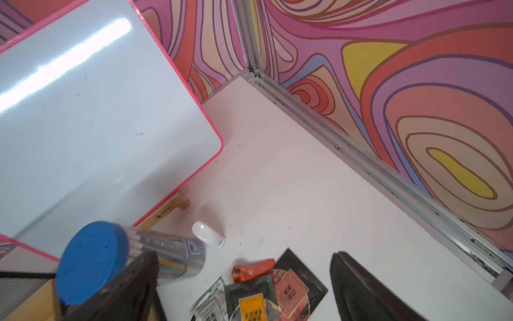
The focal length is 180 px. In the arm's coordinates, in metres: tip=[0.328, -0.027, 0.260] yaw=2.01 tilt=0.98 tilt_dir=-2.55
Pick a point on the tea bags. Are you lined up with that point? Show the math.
Tea bags: at (277, 289)
Spot straight below the gripper: (282, 265)
Gap right in the image ~ -0.010 m
Gap up in the image ~ -0.032 m
Image right, in the arm's axes = (cos(yaw), sin(yaw)) = (cos(2.01), sin(2.01)) = (-0.425, 0.905)
Image up, in the arm's axes = (-sin(yaw), cos(yaw)) = (-0.905, -0.425)
Move = gap right * image right + gap up * image up = -0.010 * (-0.425, 0.905) + (-0.032) * (-0.905, -0.425) = (0.033, 0.005) m
New position = tip + move = (0.328, -0.027) + (0.033, 0.005) = (0.361, -0.022) m
Distance to move = sqrt(0.033**2 + 0.005**2) = 0.033 m
Lined up (within 0.02 m)? 0.033 >= 0.02, so no
